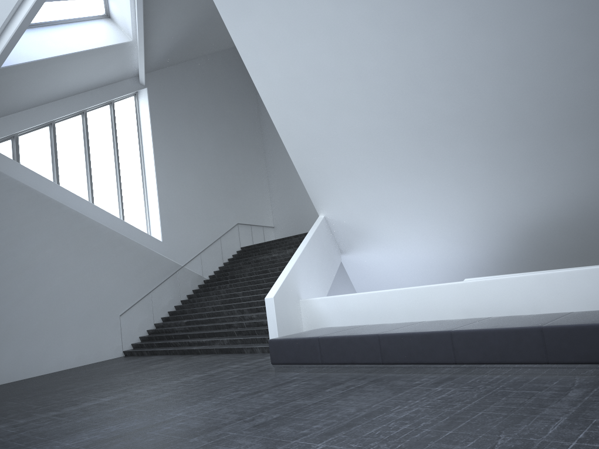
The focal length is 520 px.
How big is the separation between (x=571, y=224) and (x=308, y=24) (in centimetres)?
765

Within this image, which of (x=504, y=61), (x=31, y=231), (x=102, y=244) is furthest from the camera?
(x=102, y=244)

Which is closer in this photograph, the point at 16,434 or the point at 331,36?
the point at 16,434

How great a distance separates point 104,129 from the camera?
18.1 m

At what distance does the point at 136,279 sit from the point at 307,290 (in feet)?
20.9

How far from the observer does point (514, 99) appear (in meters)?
10.2

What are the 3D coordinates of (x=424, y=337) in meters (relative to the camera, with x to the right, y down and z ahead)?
(1.70, 1.55, 7.09)

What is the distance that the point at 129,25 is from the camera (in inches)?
620

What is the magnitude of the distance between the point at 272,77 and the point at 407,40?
403 centimetres

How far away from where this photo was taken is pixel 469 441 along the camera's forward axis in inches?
162

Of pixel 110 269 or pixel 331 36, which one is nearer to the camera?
pixel 331 36

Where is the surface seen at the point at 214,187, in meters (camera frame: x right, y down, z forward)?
(-3.67, -1.61, 22.44)

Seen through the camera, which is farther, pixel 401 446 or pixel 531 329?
pixel 531 329

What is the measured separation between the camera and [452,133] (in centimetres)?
1175

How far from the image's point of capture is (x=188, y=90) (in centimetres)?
2195

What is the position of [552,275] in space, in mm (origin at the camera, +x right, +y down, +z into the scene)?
(4640, 929, 9522)

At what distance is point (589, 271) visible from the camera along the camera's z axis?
912cm

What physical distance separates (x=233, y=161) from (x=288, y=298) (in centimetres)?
1257

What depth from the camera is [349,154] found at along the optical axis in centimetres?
1420

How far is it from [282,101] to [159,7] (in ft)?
18.7

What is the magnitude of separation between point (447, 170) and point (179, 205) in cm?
1104

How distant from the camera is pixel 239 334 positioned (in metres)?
13.8

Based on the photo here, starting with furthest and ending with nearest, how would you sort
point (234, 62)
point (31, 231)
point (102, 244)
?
point (234, 62)
point (102, 244)
point (31, 231)
